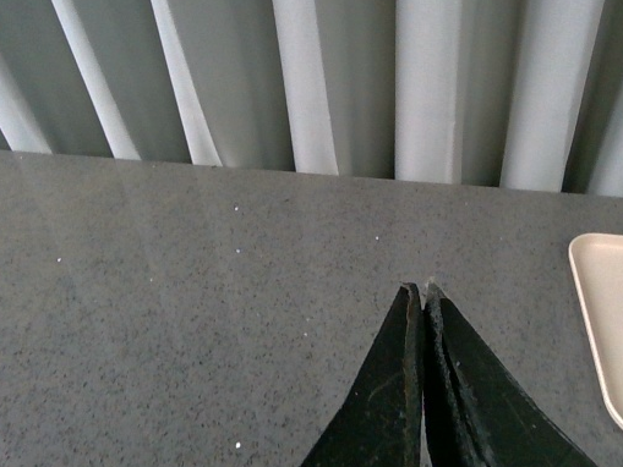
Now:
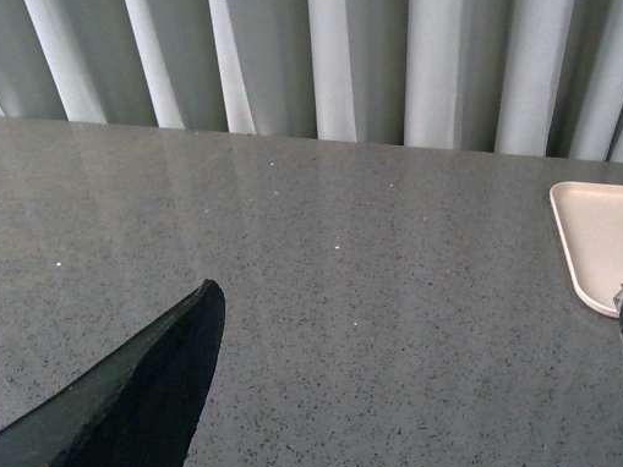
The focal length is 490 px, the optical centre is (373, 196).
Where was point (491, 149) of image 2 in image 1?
[496, 183]
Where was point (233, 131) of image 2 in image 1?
[196, 163]
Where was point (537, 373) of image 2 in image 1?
out of view
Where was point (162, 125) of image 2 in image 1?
[116, 155]
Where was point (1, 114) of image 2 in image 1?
out of view
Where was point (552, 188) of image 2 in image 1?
[571, 244]
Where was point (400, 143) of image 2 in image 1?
[390, 177]
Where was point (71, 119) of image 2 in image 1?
[13, 148]
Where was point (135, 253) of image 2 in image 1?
[52, 346]
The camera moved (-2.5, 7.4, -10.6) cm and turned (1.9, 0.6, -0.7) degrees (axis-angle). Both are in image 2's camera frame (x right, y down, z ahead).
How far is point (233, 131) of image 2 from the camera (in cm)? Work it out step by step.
Match in image 1: (196, 163)
Lens distortion: small
Corrected for the turn = (196, 163) rotated by (-1.9, -0.6, 0.7) degrees = (191, 177)
Parallax in y = 177 - 131 = 46 px
Pixels from centre = 177 - 196 = -19 px
Depth = (focal length * move down - pixels from centre * move ahead) / parallax = (490 * 7.4 - (-19) * (-10.6)) / 46 = (3626 - 201.4) / 46 = 3424.6 / 46 = 74.4 cm
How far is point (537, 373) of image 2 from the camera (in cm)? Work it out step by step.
Match in image 1: out of view, so can't triangulate
Depth: about 37.3 cm
